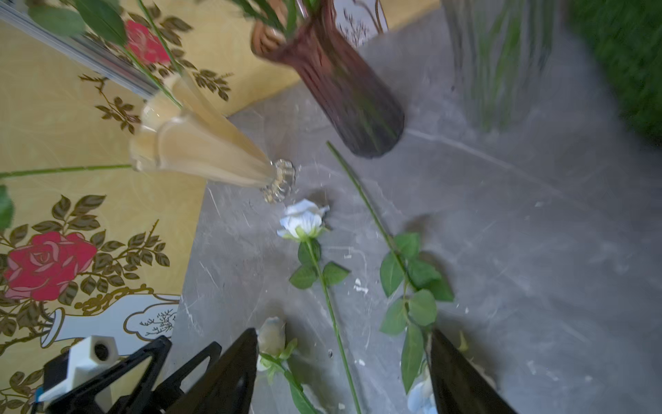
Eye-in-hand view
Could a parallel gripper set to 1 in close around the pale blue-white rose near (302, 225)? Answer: No
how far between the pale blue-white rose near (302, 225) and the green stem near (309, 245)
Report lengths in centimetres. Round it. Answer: 4
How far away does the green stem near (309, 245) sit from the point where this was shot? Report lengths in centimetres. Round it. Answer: 39
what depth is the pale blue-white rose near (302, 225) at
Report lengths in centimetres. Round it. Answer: 36
